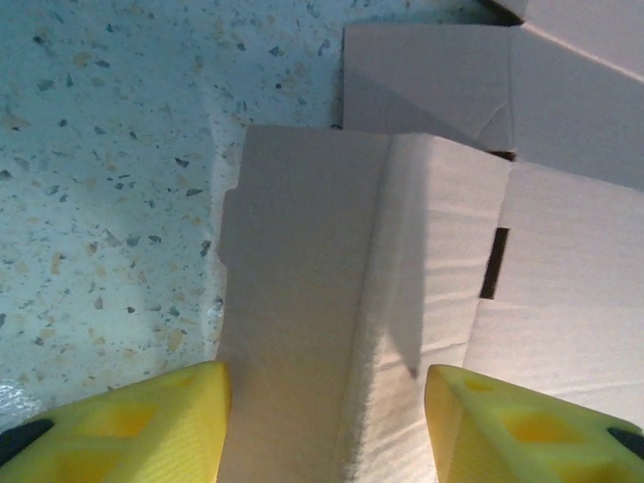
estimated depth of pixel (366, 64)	4.3 inches
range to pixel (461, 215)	3.5 inches
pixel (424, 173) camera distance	3.1 inches
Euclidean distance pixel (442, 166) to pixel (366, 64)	1.8 inches
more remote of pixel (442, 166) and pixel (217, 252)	pixel (217, 252)
